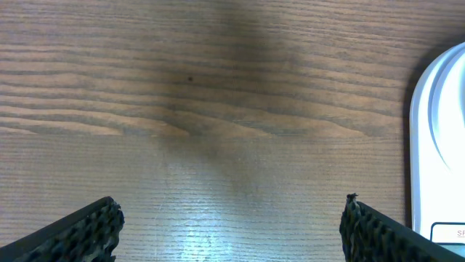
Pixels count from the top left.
From the viewpoint of this photo, the white digital scale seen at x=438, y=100 is 19.3 cm away.
Seen from the wrist camera, the white digital scale sits off the gripper axis vertically, at 1.0 cm up.
With the gripper as reference, the white digital scale sits to the right.
